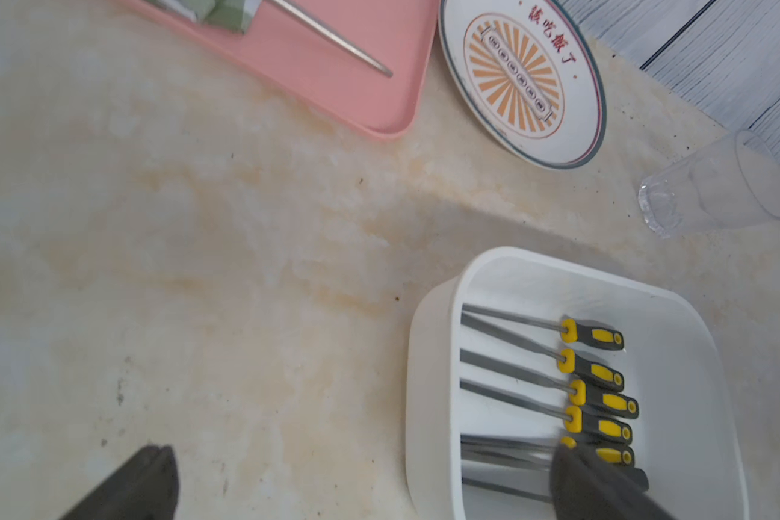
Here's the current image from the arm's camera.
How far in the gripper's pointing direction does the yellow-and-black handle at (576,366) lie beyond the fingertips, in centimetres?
15.9
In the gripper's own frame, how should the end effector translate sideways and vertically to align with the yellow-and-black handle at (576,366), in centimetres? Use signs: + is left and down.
[-17.1, 13.8]
